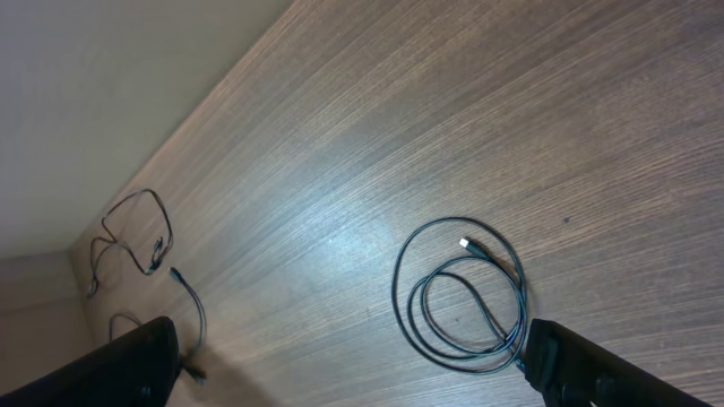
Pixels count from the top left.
Operator: How far from the camera would you say the spot at column 582, row 321 is?
Robot: 31.0 centimetres.
Operator: the depth at the spot at column 628, row 19?
Robot: 27.9 centimetres.
Operator: In this picture, how far from the camera is the spot at column 226, row 320?
Robot: 55.8 centimetres.
